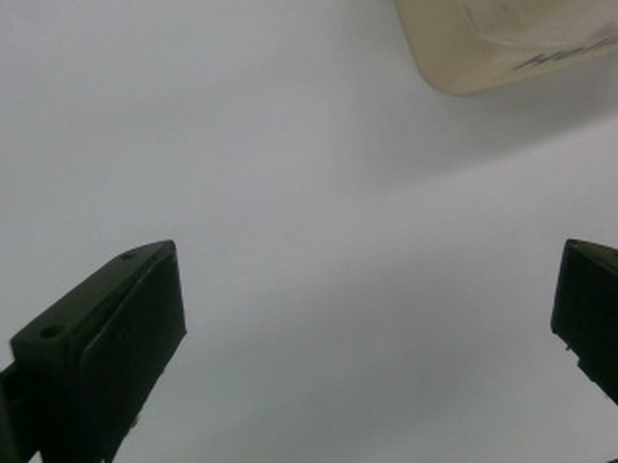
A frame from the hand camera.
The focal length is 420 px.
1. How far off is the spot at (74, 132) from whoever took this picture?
roughly 241 millimetres
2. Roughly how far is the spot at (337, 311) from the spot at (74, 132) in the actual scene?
roughly 183 millimetres
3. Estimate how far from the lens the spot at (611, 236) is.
roughly 266 millimetres
